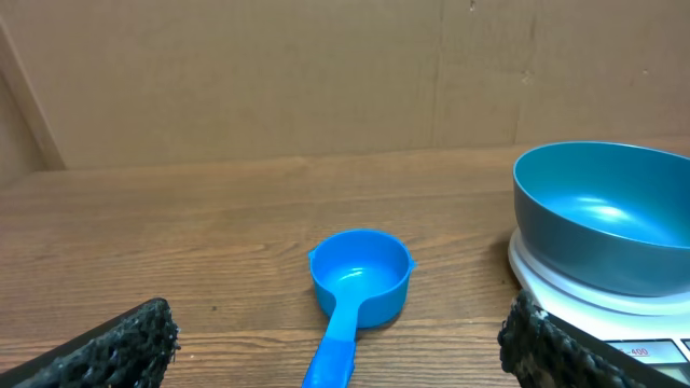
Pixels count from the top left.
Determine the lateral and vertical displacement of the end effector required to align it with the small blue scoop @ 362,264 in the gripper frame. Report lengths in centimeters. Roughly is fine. It's 2 cm right and 14 cm down in the gripper's frame.
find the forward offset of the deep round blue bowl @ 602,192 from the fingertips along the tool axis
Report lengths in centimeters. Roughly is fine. 24 cm ahead.
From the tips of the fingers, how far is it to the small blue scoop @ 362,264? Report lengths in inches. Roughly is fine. The small blue scoop @ 362,264 is 10 in away.
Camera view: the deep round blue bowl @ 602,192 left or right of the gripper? I'm going with right.
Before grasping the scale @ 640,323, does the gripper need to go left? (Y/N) N.
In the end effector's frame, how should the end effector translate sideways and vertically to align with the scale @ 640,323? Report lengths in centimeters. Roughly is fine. To line the gripper up with the scale @ 640,323 in its own frame, it should move 22 cm right and 13 cm down.
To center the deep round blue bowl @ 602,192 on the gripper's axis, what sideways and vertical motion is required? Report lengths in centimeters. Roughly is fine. It's 26 cm right and 8 cm down.
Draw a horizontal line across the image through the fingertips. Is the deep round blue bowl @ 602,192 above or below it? The deep round blue bowl @ 602,192 appears above the fingertips in the image.
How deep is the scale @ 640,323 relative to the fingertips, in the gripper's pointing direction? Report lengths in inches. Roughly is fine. 5 in forward.
